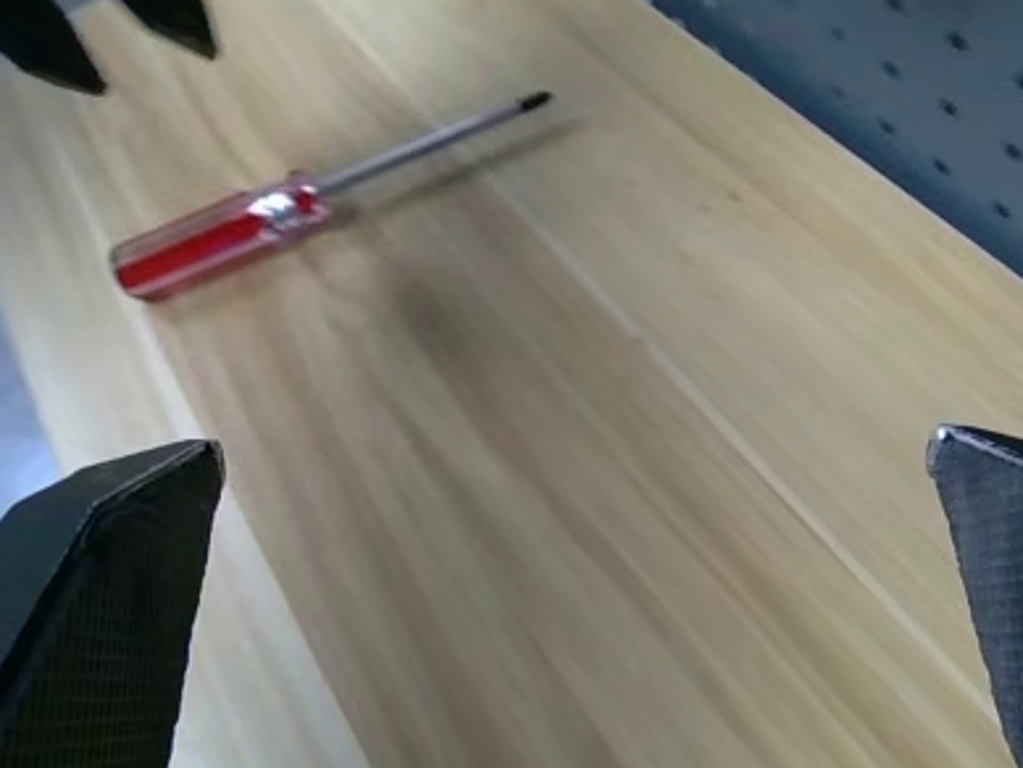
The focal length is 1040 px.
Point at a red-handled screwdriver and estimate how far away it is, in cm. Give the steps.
Pixel: (222, 238)
Edges: (120, 280), (550, 96)
Size in the image = sqrt((550 - 120)^2 + (280 - 96)^2) = 468 px
True size ≈ 17.5 cm
Depth = focal length * true size / size in the image = 1040 * 17.5 / 468 = 38.9 cm
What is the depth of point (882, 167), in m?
0.345
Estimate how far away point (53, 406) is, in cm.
38.5
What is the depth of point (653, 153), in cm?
36.7
